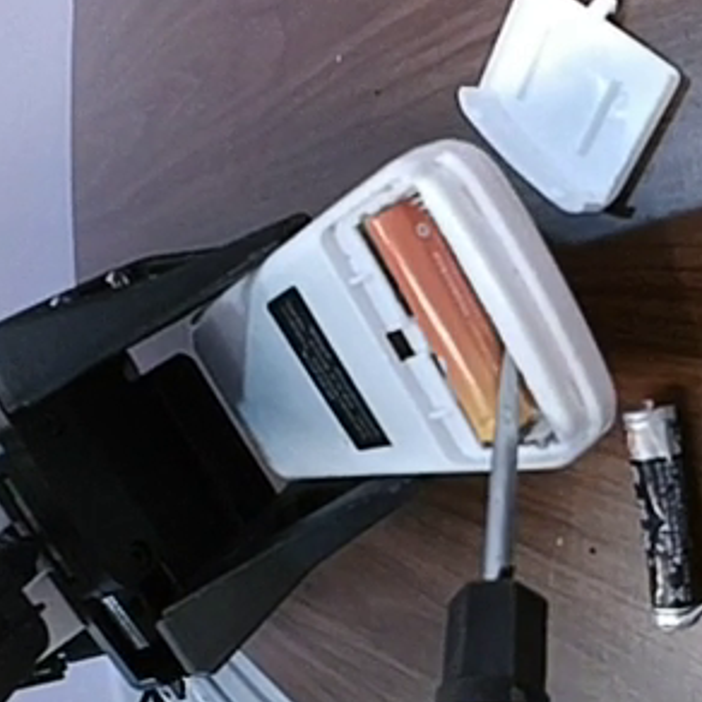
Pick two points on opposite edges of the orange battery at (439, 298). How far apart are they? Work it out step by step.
True span ≈ 3.6 cm
Edge pixels: (390, 208), (497, 402)
Apparent span = √((497 - 390)² + (402 - 208)²) = 222 px
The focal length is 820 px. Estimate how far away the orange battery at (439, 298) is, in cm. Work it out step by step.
Distance from the camera = focal length × true span / apparent span = 820 × 3.6 / 222 = 13.3 cm
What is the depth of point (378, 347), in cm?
14.2
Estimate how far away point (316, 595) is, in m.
0.300
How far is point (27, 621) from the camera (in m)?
0.154
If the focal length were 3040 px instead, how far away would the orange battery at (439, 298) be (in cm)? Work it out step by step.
Distance from the camera = focal length × true span / apparent span = 3040 × 3.6 / 222 = 49.3 cm
